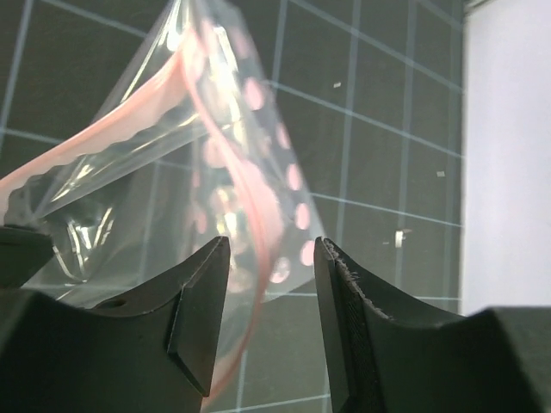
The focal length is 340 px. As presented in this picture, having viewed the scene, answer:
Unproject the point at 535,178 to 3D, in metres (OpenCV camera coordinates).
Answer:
(0.376, -0.040, 0.483)

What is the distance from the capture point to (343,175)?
398 mm

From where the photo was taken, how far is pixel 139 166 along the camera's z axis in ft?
0.930

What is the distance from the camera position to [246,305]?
324 millimetres

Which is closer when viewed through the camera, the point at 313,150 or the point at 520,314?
the point at 520,314

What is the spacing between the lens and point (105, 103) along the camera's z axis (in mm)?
273

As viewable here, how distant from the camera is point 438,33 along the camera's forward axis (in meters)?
0.516

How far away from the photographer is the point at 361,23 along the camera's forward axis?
43.0cm

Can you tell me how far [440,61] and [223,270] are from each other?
52.8 centimetres

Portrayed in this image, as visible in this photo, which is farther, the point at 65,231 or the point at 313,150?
the point at 313,150

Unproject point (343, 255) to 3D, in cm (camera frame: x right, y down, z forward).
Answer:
(2.5, 1.8, 12.4)

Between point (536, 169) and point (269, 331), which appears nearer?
point (269, 331)

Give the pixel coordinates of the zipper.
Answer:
[259,215]

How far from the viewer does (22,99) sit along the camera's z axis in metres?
0.245

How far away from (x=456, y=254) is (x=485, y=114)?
0.244 m

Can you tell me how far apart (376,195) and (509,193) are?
24.6 cm

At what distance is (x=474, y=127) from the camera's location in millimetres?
550

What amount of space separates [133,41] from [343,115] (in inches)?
9.34
